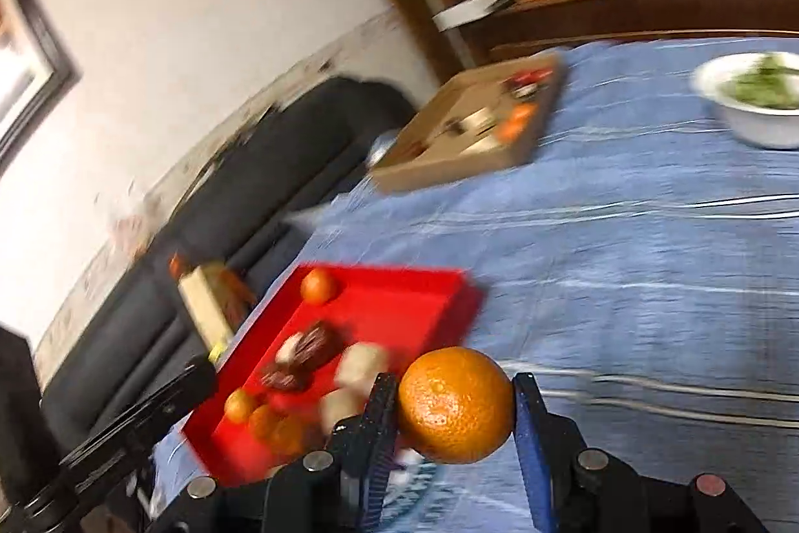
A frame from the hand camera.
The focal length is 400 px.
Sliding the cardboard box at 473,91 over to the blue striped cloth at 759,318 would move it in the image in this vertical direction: down.
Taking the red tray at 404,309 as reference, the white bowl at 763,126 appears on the right side in the photo.
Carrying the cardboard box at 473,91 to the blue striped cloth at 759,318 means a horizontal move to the right in the frame.
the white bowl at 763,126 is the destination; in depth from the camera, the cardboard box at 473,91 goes closer
